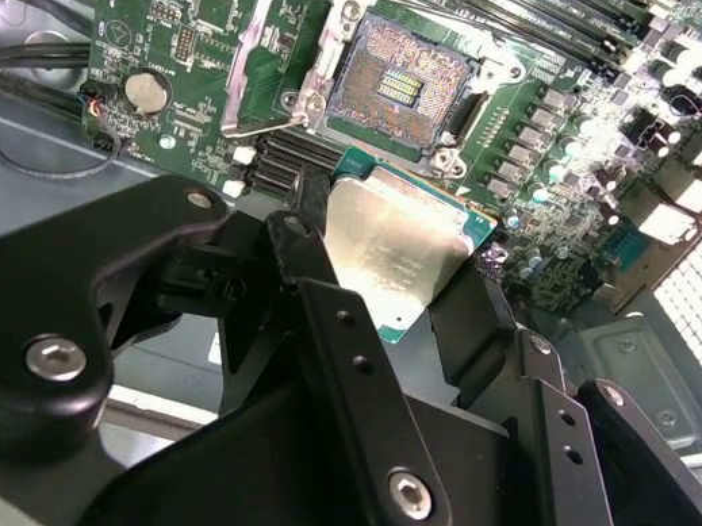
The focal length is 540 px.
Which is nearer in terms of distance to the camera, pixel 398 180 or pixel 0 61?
pixel 398 180

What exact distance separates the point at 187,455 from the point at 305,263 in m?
0.046

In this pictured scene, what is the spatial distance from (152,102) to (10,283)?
0.219 m

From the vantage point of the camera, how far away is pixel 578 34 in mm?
242

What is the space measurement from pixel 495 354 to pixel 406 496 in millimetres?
65

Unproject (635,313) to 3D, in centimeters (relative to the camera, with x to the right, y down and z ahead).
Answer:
(15.4, 2.7, 28.7)

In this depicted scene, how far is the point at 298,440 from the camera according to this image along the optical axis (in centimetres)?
7.3

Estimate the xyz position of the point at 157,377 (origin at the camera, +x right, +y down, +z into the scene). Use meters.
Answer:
(-0.066, 0.039, 0.182)

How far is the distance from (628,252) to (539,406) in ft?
0.798

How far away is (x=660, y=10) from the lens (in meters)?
0.215

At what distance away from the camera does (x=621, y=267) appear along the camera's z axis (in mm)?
306

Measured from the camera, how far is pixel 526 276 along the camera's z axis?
12.47 inches

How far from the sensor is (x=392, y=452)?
0.221 ft

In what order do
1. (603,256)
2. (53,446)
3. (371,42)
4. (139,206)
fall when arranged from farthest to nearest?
(603,256), (371,42), (139,206), (53,446)

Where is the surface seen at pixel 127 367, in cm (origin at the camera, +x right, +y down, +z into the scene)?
(-7.5, 3.5, 18.0)

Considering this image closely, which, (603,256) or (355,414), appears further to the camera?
(603,256)

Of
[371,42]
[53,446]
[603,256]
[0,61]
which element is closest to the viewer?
[53,446]

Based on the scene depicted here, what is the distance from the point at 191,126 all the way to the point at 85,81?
0.052 metres

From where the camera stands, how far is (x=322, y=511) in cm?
6.5

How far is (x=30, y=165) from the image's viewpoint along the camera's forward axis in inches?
9.96

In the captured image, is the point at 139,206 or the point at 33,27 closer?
the point at 139,206

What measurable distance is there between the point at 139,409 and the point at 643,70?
263 mm

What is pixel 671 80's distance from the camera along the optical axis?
24.9cm
